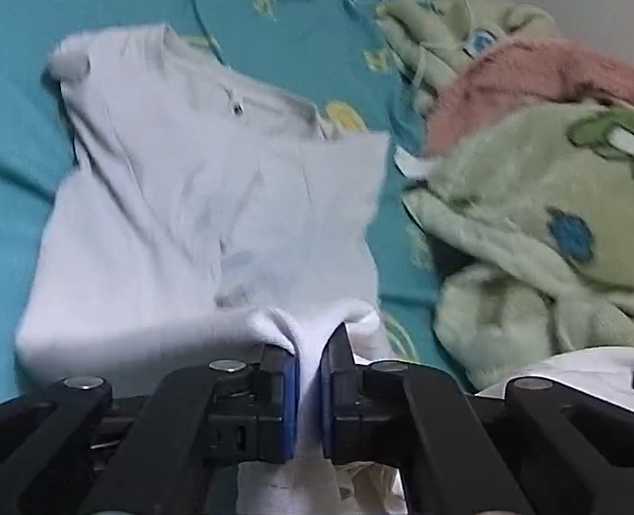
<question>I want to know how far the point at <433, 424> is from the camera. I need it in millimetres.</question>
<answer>90 mm</answer>
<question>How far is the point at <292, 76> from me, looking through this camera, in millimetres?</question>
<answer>802 mm</answer>
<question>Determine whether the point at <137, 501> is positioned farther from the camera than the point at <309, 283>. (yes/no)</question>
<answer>no</answer>
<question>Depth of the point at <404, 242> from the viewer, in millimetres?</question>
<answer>753 mm</answer>
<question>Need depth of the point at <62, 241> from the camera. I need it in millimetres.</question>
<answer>459 mm</answer>
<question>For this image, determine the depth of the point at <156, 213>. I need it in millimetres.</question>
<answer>505 mm</answer>
